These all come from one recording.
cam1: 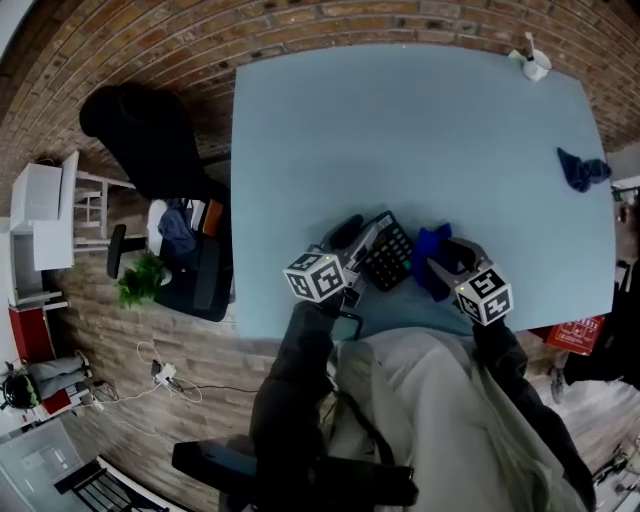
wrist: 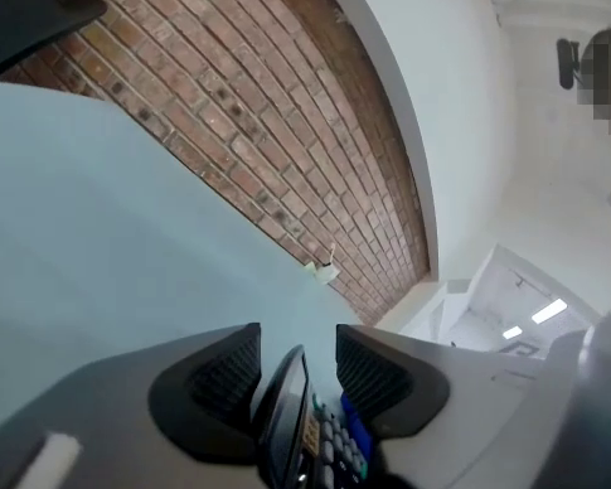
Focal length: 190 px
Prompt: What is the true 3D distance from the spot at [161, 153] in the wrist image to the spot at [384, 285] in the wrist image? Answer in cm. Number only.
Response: 144.4

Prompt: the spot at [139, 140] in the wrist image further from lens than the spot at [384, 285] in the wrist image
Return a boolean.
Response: False

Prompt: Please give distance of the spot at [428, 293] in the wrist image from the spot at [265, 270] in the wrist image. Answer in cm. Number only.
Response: 171.4

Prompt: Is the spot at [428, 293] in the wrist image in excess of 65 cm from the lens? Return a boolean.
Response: True

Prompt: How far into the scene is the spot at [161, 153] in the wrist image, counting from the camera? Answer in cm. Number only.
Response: 36.1

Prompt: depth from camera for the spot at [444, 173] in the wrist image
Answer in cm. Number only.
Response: 74.3

